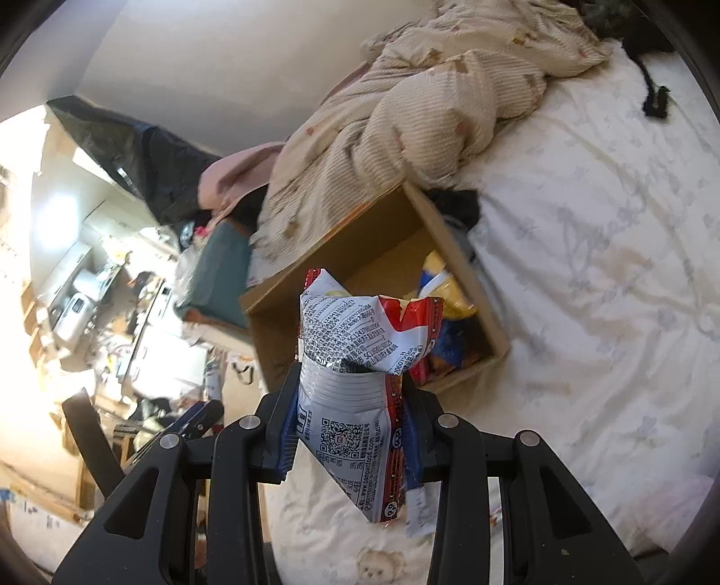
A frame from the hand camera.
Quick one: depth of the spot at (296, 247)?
approx. 0.727 meters
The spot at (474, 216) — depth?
approx. 0.339 meters
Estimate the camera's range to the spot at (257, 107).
approx. 1.266 meters
